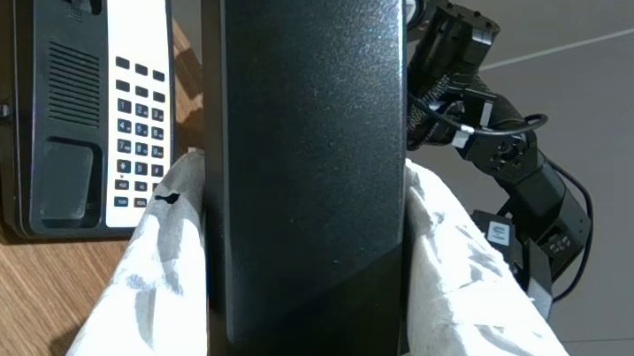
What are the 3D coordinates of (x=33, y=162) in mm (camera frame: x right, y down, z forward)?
(-178, -9, 344)

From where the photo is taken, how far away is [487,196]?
1067 millimetres

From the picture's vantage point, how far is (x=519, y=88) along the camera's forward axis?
1.081m

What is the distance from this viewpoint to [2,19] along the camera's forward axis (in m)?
0.356

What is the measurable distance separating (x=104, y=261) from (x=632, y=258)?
34.31 inches

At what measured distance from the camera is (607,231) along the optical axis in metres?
1.004

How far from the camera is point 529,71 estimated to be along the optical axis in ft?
3.539

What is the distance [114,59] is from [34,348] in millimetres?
214

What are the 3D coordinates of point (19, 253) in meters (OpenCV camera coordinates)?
(-0.202, 0.051, 0.366)

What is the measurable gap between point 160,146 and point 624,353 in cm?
85.9

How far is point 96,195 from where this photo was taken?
389mm

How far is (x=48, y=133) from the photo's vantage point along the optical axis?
1.155 feet

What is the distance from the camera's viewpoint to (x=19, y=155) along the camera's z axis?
345 millimetres

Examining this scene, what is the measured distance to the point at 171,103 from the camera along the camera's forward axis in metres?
0.470

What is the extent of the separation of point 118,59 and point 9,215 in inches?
5.55

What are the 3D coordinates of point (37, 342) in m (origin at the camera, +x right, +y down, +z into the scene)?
(-0.192, 0.114, 0.371)

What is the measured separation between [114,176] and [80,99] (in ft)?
0.196
